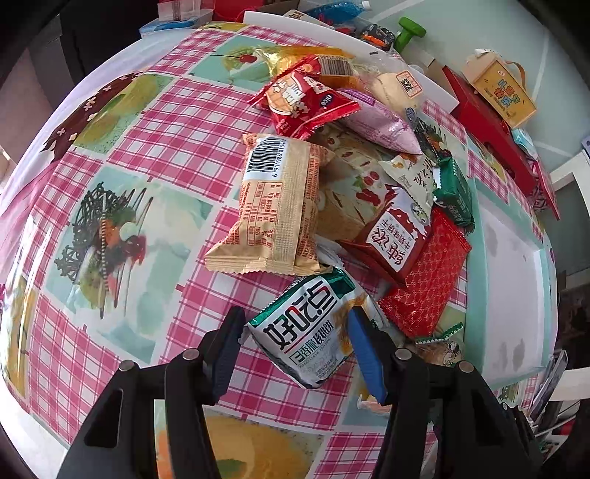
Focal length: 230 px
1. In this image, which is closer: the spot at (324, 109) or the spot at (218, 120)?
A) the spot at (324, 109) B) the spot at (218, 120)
A
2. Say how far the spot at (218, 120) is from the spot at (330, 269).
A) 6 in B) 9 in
A
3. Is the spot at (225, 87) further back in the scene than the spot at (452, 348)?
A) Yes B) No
A
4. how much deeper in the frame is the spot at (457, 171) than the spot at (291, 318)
2 in.
